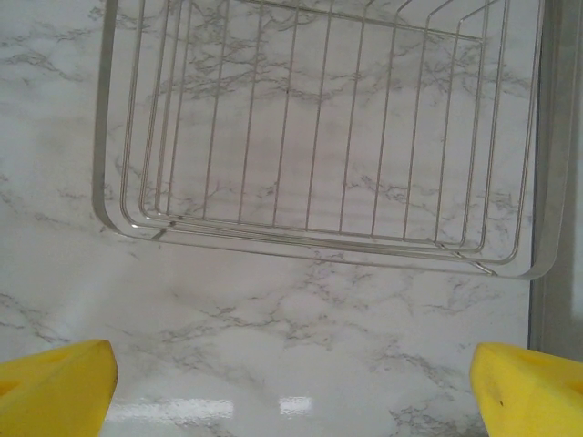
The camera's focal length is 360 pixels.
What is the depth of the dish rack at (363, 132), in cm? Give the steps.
True size: about 47.9 cm
Edge pixels: (97, 104), (570, 142)
Size in the image = sqrt((570 - 97)^2 + (142 - 104)^2) = 475 px
Depth = focal length * true size / size in the image = 360 * 47.9 / 475 = 36.3 cm
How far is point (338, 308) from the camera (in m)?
0.345
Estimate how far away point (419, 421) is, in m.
0.354
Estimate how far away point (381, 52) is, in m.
0.349
